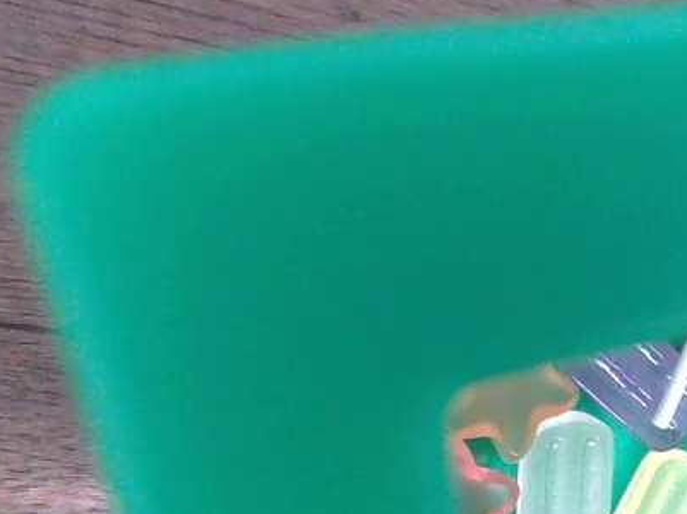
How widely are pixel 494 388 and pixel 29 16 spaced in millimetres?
78

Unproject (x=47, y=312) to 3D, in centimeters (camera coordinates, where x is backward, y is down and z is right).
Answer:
(-9.6, 0.8, -4.0)

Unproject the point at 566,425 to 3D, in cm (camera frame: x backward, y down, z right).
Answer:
(-10.0, 2.6, 3.5)

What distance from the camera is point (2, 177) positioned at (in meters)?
0.093

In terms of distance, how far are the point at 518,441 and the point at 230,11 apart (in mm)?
72

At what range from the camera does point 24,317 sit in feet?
0.314

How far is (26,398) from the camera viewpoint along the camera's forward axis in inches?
3.82

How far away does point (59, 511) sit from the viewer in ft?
0.326

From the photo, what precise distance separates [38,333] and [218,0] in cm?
5.0

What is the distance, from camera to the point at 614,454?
10.2cm

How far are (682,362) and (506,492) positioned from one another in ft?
0.116

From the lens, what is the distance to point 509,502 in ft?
0.320

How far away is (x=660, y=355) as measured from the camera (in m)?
0.100

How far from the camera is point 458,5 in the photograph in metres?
0.095
